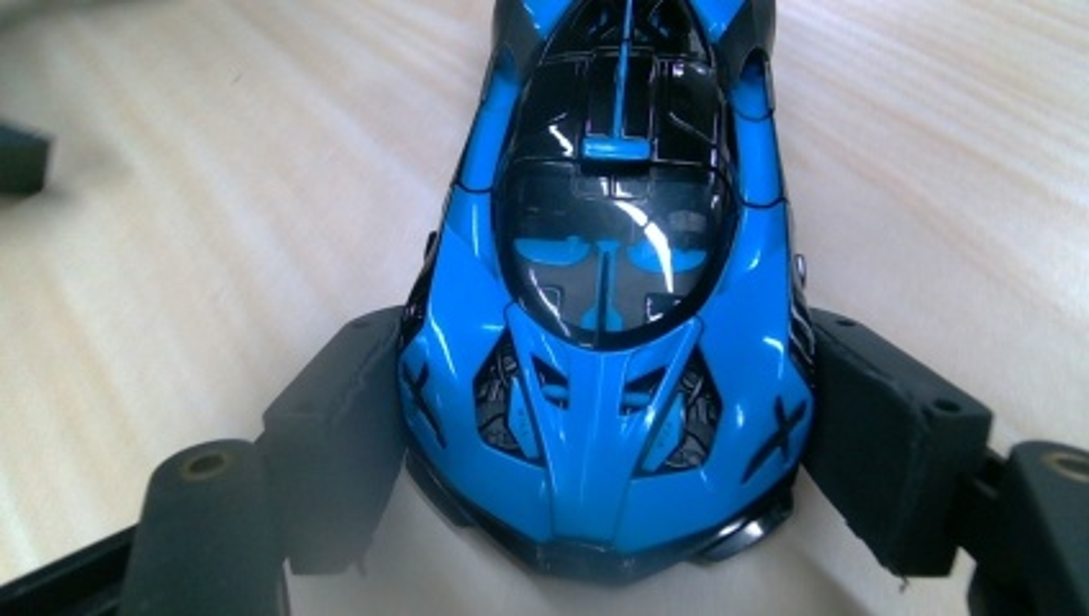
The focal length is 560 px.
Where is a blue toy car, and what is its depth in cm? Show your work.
Location: (607, 355)
Edges: (414, 290), (800, 290)
Span in pixels = 800 - 414 = 386 px
Real span ≈ 5.6 cm
Depth = focal length · real span / span in pixels = 560 · 5.6 / 386 = 8.1 cm
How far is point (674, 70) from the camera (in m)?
0.091
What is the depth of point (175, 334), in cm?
12.4
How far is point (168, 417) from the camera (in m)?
0.114
